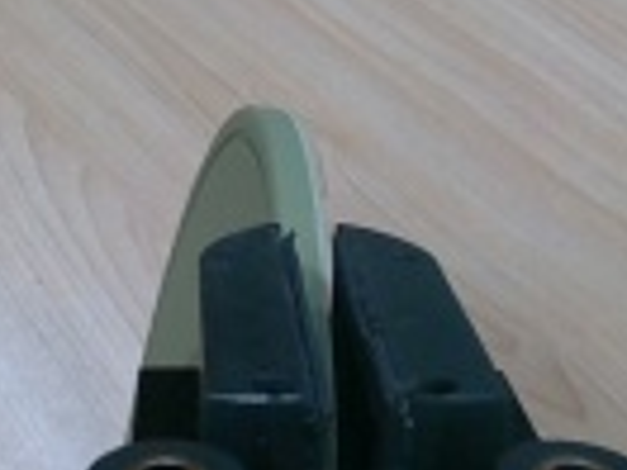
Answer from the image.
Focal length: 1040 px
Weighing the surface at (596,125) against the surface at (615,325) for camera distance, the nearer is the surface at (615,325).
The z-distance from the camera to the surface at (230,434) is 7.6 centimetres.
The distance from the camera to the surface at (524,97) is 35.6 centimetres.
